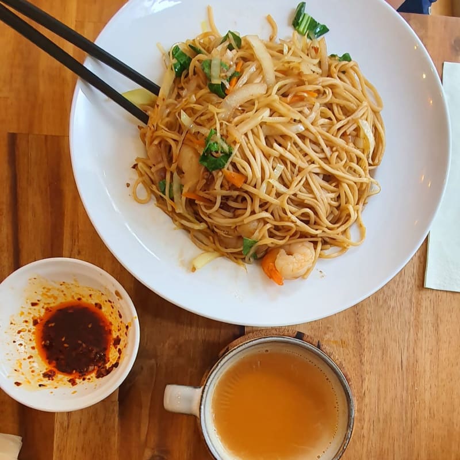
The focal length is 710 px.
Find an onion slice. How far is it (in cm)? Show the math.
Position in the image: (263, 58)
Edges: (252, 35), (273, 84)
Size in pixels = sqrt((273 - 252)**2 + (84 - 35)**2) = 53 px
Physical size ~ 3.5 cm
Depth = focal length * physical size / size in pixels = 710 * 3.5 / 53 = 46.9 cm
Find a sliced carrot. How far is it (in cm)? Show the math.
Position in the image: (272, 267)
Edges: (268, 250), (277, 284)
Size in pixels = sqrt((277 - 268)**2 + (284 - 250)**2) = 35 px
Physical size ~ 2.2 cm
Depth = focal length * physical size / size in pixels = 710 * 2.2 / 35 = 44.6 cm
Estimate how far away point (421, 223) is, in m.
0.472
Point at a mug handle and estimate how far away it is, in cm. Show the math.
Position in the image: (183, 399)
Edges: (163, 397), (200, 401)
Size in pixels = sqrt((200 - 163)**2 + (401 - 397)**2) = 37 px
Physical size ~ 2.4 cm
Depth = focal length * physical size / size in pixels = 710 * 2.4 / 37 = 46.1 cm
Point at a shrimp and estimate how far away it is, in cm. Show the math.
Position in the image: (295, 260)
Edges: (279, 272), (313, 245)
Size in pixels = sqrt((313 - 279)**2 + (272 - 245)**2) = 43 px
Physical size ~ 2.8 cm
Depth = focal length * physical size / size in pixels = 710 * 2.8 / 43 = 46.2 cm
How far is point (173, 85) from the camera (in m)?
0.479
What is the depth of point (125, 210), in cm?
45.4
